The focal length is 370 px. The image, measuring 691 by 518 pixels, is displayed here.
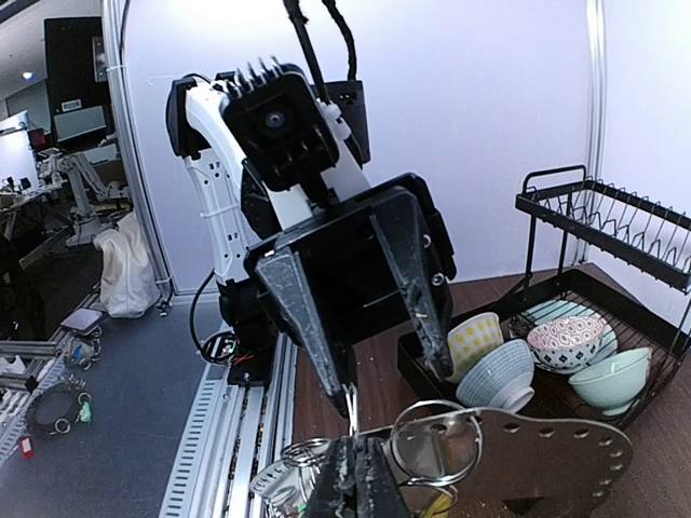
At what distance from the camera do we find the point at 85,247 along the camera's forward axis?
1.09m

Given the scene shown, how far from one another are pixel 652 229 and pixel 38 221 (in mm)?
4727

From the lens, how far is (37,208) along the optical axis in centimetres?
302.2

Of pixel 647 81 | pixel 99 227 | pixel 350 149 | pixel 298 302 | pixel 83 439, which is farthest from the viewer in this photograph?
pixel 99 227

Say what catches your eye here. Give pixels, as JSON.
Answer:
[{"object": "small split ring", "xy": [437, 442]}]

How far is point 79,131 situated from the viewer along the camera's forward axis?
3.78 meters

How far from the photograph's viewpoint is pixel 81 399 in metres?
0.47

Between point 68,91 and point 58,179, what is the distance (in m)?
3.48

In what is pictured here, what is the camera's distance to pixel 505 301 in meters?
0.56

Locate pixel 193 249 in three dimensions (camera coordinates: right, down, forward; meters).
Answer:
(-0.339, -0.013, 0.750)

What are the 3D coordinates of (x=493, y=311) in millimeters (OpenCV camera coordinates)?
(231, 89, 553)

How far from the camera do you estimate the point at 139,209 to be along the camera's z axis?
2.267 ft

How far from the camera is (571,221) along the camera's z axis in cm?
37.9

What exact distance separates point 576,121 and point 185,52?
2.747ft

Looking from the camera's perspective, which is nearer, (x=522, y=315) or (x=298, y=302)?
(x=298, y=302)

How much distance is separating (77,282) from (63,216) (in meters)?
1.55

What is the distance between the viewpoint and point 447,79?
642 millimetres

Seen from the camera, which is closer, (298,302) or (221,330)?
(298,302)
